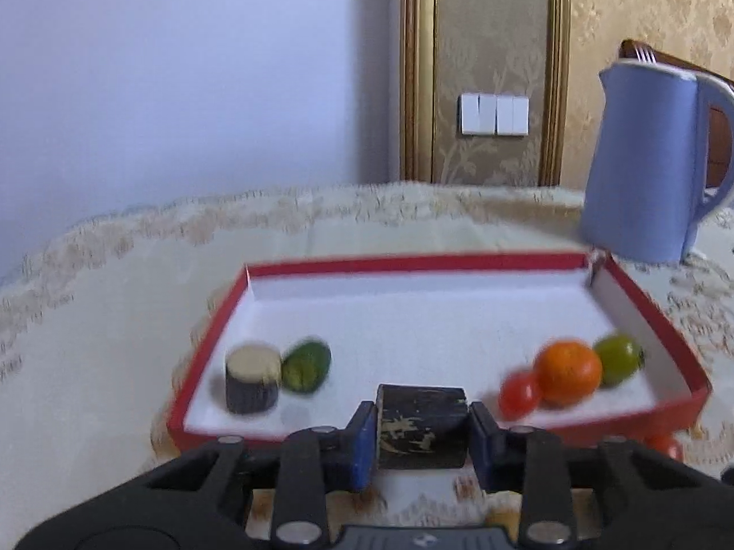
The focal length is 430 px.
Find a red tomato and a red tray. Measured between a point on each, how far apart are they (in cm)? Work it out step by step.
Red tomato: at (520, 396), depth: about 23.7 cm
Red tray: at (447, 321), depth: about 32.9 cm
Offset across the image: about 5.5 cm
Depth offset = 32.9 - 23.7 = 9.2 cm
Straight-line distance = sqrt(offset across the image^2 + depth offset^2) = sqrt(5.5^2 + 9.2^2) = 10.7 cm
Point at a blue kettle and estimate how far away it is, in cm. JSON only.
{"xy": [647, 203], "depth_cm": 42.1}
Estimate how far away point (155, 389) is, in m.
0.252
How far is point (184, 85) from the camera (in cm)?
71.1
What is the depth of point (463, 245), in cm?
46.5
